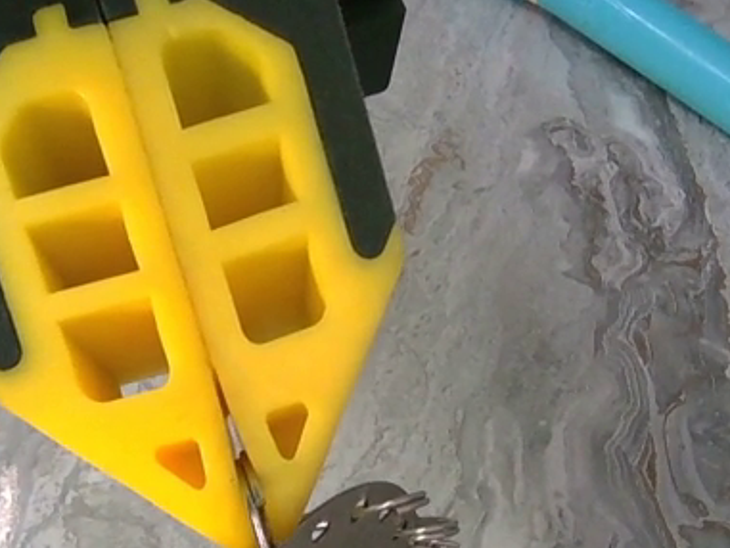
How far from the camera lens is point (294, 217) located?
0.084m

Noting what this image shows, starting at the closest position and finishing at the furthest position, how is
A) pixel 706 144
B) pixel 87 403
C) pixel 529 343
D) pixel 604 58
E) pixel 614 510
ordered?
pixel 87 403 → pixel 614 510 → pixel 529 343 → pixel 706 144 → pixel 604 58

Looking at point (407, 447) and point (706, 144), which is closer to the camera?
point (407, 447)

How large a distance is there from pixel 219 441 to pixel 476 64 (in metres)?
0.359

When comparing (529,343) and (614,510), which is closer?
(614,510)

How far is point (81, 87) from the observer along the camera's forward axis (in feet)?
0.261

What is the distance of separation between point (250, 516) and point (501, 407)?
0.691 feet

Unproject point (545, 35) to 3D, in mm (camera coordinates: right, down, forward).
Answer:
(97, -130, 430)

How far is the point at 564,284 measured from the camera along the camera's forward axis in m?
0.322

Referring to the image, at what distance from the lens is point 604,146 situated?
1.238 ft

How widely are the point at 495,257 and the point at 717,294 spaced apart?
0.092m

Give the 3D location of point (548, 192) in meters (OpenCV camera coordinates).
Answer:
(0.082, -0.036, 0.354)

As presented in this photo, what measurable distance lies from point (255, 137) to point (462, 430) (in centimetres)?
21.0

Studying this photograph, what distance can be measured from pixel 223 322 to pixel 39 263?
0.021m

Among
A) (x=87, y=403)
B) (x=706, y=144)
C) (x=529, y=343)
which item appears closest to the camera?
(x=87, y=403)

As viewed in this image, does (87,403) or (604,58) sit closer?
(87,403)

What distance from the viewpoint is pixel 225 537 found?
3.21 inches

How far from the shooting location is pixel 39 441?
0.252 m

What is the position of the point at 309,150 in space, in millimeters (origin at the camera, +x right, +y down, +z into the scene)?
(-6, -14, 85)

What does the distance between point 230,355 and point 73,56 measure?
0.037 m

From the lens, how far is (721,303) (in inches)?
12.74

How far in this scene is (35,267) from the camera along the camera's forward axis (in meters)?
0.077

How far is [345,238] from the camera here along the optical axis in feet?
0.281
